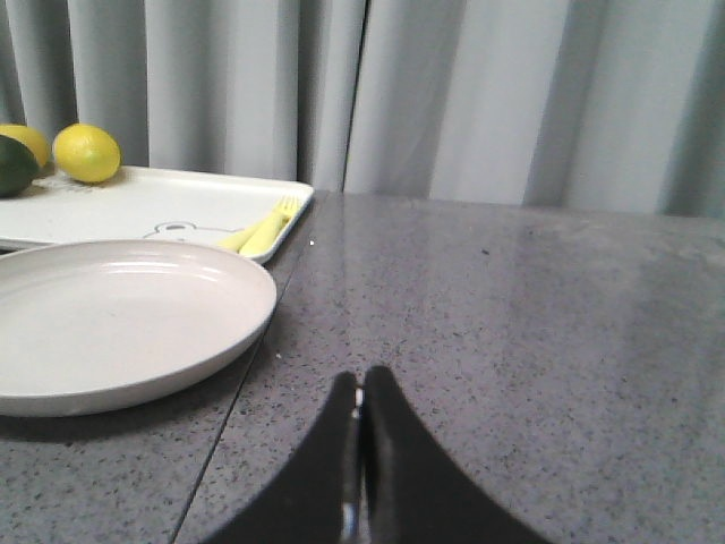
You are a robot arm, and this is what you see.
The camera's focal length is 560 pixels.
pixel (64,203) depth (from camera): 564 millimeters
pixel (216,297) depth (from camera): 381 millimeters
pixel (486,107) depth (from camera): 676 millimeters
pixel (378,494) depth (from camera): 74 millimeters
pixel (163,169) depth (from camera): 675 millimeters
